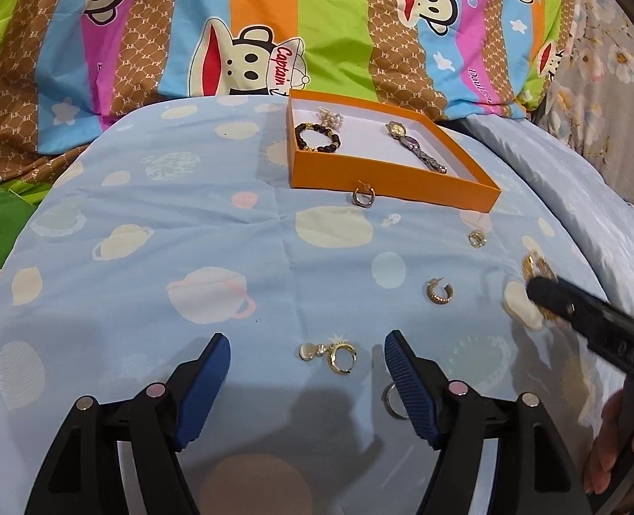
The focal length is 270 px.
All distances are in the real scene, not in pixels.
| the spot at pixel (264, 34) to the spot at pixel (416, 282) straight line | 49.0cm |
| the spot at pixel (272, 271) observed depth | 15.2cm |
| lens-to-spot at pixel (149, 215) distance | 16.4cm |
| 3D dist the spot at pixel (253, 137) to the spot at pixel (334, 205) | 13.2cm |
